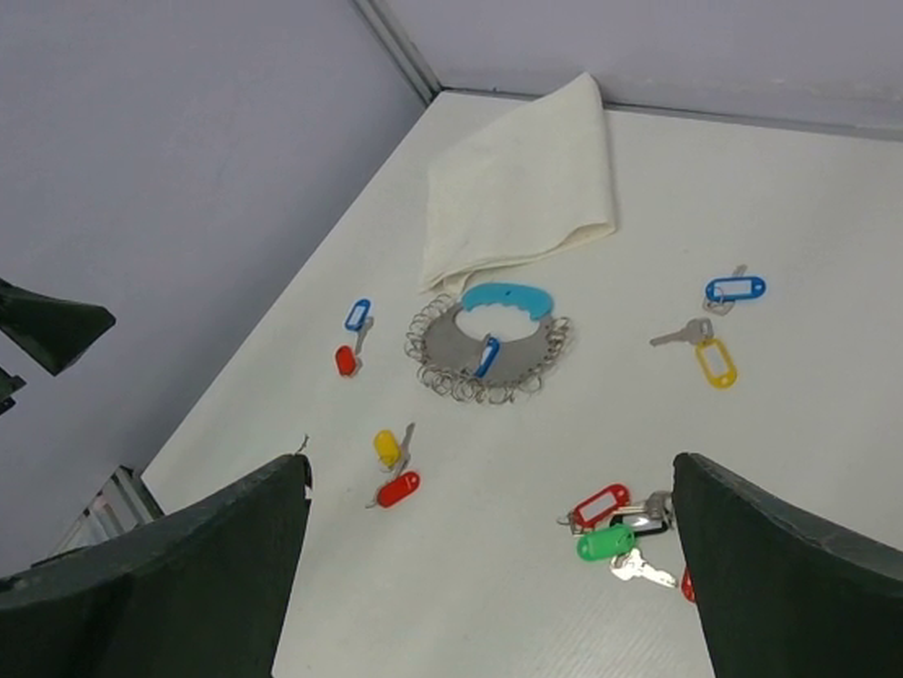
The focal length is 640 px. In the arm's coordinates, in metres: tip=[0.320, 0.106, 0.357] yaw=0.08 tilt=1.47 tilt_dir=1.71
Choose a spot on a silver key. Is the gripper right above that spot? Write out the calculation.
Silver key: pixel (626, 566)
Where the gripper would land: (742, 675)
Error right in the picture ≈ -0.068 m
Error up in the picture ≈ 0.081 m
Picture right, in the arm's axes = (cos(yaw), sin(yaw)) = (cos(0.08), sin(0.08)) = (0.997, 0.080)
Picture up, in the arm's axes = (-sin(yaw), cos(yaw)) = (-0.080, 0.997)
Move = error right × picture right + error up × picture up = -0.068 × (0.997, 0.080) + 0.081 × (-0.080, 0.997) = (-0.074, 0.075) m
New position = tip + move = (0.320, 0.106) + (-0.074, 0.075) = (0.246, 0.181) m
Distance to move = √((-0.074)² + 0.075²) = 0.105 m
Lined up (within 0.02 m)? 0.105 ≥ 0.02, so no
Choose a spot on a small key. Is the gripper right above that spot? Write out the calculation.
Small key: pixel (696, 333)
Where the gripper would land: (742, 675)
Error right in the picture ≈ 0.017 m, after correcting for the viewing angle (in raw pixels, the point is left of the landing spot)
Error up in the picture ≈ 0.270 m
Picture right, in the arm's axes = (cos(yaw), sin(yaw)) = (cos(0.08), sin(0.08)) = (0.997, 0.080)
Picture up, in the arm's axes = (-sin(yaw), cos(yaw)) = (-0.080, 0.997)
Move = error right × picture right + error up × picture up = 0.017 × (0.997, 0.080) + 0.270 × (-0.080, 0.997) = (-0.005, 0.271) m
New position = tip + move = (0.320, 0.106) + (-0.005, 0.271) = (0.315, 0.377) m
Distance to move = √((-0.005)² + 0.271²) = 0.271 m
Lined up (within 0.02 m)? 0.271 ≥ 0.02, so no
